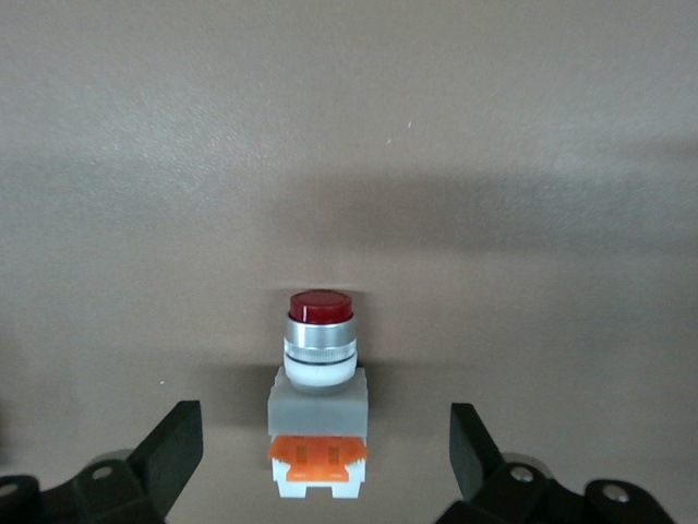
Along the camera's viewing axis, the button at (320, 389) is 15.7 cm out.
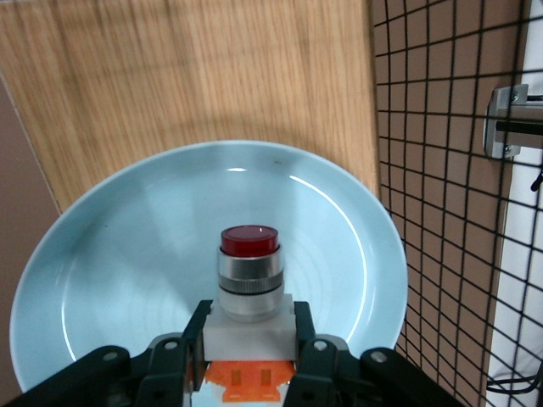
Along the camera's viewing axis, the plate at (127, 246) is 14.4 cm out.
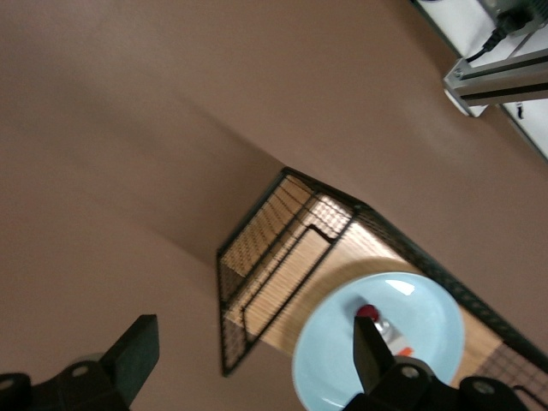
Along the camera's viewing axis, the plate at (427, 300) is 34.2 cm out.
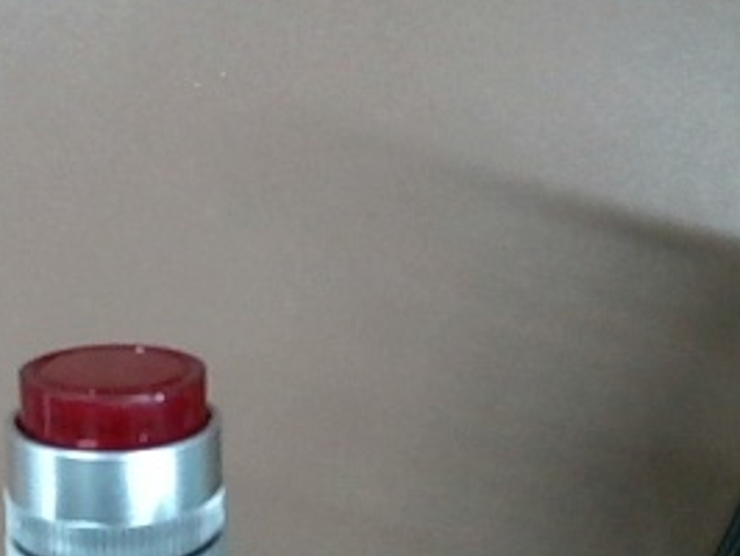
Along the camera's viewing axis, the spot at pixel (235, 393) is 40.6 cm out.
